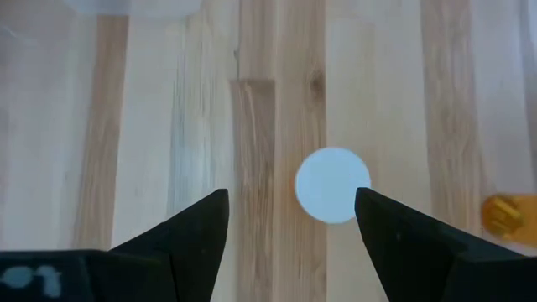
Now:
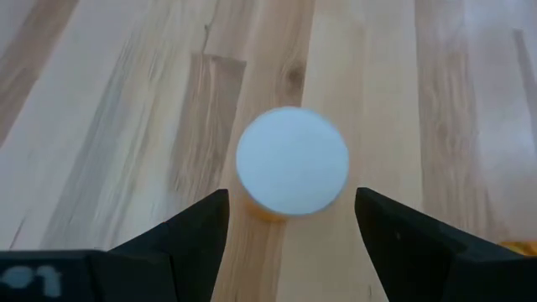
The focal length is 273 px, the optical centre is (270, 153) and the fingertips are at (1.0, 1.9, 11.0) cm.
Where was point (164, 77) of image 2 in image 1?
[212, 108]
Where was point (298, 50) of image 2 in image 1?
[317, 59]
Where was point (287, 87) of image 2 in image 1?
[312, 96]
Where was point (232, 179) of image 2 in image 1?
[282, 182]
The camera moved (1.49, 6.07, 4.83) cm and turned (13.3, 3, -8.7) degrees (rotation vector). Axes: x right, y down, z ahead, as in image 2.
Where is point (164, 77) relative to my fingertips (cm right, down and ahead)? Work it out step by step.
In image 1: (212, 108)
Lens distortion: small
With the camera's turn undone = (212, 108) rotated by (-13.3, -3, 8.7) degrees = (201, 162)
Disparity in y = 162 - 77 = 85 px
Pixels from centre = 162 - 153 = 9 px
Depth = (focal length * move down - pixels from centre * move ahead) / disparity = (273 * 6.07 - 9 * 4.83) / 85 = (1657.11 - 43.47) / 85 = 1613.64 / 85 = 19.0 cm
Right of the camera = (x - centre x) * depth / focal length = (164 - 270) * 19.0 / 273 = -7.4 cm
Down from the camera = (y - centre y) * depth / focal length = (77 - 153) * 19.0 / 273 = -5.3 cm
Offset = (right, down, depth) - fingertips = (-7.4, -5.3, 19.0) - (1.0, 1.9, 11.0) = (-8.4, -7.2, 8.0) cm
Would the fingertips close on that exact spot? no
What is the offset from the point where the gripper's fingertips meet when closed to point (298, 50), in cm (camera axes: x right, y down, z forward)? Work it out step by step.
In image 1: (317, 59)
Lens distortion: small
With the camera's turn undone = (317, 59) rotated by (-13.3, -3, 8.7) degrees = (309, 133)
Disparity in y = 133 - 50 = 83 px
Pixels from centre = 133 - 153 = -20 px
Depth = (focal length * move down - pixels from centre * move ahead) / disparity = (273 * 6.07 - (-20) * 4.83) / 83 = (1657.11 - (-96.6)) / 83 = 1753.71 / 83 = 21.1 cm
Right of the camera = (x - centre x) * depth / focal length = (298 - 270) * 21.1 / 273 = 2.2 cm
Down from the camera = (y - centre y) * depth / focal length = (50 - 153) * 21.1 / 273 = -8.0 cm
Offset = (right, down, depth) - fingertips = (2.2, -8.0, 21.1) - (1.0, 1.9, 11.0) = (1.2, -9.9, 10.1) cm
Would the fingertips close on that exact spot? no
